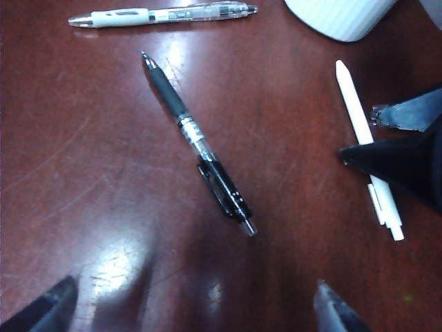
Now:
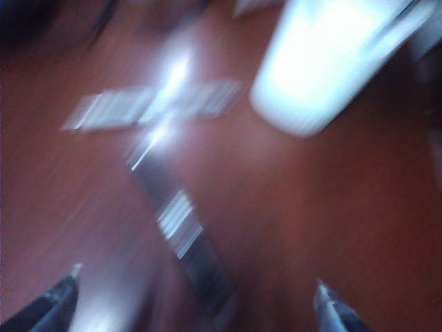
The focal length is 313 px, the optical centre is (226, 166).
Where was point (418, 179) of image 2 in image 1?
out of view
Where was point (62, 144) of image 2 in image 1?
[68, 41]
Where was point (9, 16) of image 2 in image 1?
out of view
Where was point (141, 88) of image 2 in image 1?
out of view
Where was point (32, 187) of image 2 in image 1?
[38, 88]
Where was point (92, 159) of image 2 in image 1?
[103, 59]
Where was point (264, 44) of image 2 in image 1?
out of view
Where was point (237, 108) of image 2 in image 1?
[268, 5]
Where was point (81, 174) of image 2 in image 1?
[91, 76]
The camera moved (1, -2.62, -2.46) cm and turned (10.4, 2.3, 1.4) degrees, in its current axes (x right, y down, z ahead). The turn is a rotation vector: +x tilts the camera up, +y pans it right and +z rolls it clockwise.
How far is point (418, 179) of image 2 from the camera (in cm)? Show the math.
Match in image 1: out of view, so can't triangulate
Depth by eye ≈ 30.1 cm
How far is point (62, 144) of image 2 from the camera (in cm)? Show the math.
Match in image 1: (68, 41)
Lens distortion: small
With the camera's turn undone = (68, 41) rotated by (-10.4, -2.3, -1.4) degrees = (58, 105)
Disparity in y = 105 - 144 = -39 px
Pixels from centre = 105 - 166 = -61 px
Depth = (focal length × move down - pixels from centre × move ahead) / disparity = (313 × (-2.62) - (-61) × (-2.46)) / (-39) = (-820.06 - 150.06) / (-39) = -970.12 / (-39) = 24.9 cm
